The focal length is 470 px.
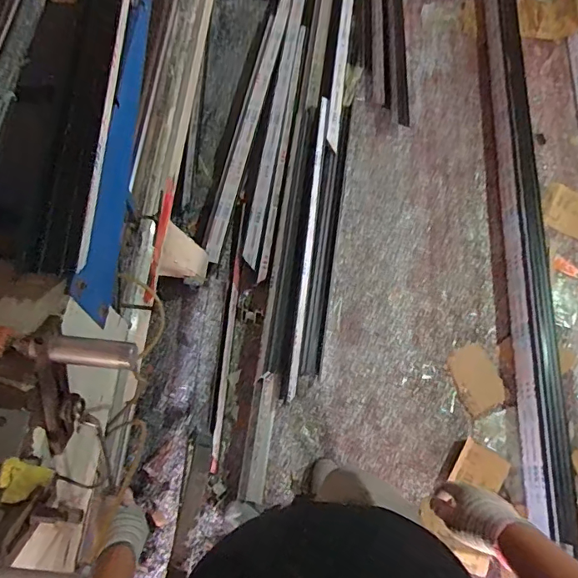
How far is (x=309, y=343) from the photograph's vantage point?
156.2 centimetres

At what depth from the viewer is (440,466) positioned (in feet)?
4.831

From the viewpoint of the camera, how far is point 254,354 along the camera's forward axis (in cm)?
154.1

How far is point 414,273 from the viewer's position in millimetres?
1749

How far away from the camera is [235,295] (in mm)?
1629

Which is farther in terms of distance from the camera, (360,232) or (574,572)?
(360,232)

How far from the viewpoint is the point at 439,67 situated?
84.34 inches

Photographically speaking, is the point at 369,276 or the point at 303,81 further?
the point at 303,81

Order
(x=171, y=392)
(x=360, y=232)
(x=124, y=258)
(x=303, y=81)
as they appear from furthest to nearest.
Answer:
1. (x=303, y=81)
2. (x=360, y=232)
3. (x=171, y=392)
4. (x=124, y=258)

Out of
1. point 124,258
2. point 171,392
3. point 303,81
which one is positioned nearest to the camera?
point 124,258

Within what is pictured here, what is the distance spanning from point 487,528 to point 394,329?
3.646 feet

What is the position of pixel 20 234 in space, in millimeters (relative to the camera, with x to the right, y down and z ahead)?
(-374, -75, 630)

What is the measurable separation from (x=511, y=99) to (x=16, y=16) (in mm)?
1844

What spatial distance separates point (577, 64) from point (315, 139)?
4.176 feet

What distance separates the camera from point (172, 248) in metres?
1.405

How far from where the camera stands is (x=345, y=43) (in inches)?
82.88

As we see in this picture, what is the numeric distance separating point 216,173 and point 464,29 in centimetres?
137.3

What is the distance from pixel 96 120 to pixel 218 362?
0.878m

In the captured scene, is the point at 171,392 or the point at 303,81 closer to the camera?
the point at 171,392

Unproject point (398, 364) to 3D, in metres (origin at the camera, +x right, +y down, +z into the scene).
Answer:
(0.370, 0.260, 1.602)

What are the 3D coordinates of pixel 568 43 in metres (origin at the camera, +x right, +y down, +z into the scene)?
(1.239, -1.088, 2.179)

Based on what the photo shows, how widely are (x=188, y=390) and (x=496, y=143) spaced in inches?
60.67

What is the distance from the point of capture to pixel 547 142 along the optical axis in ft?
6.549
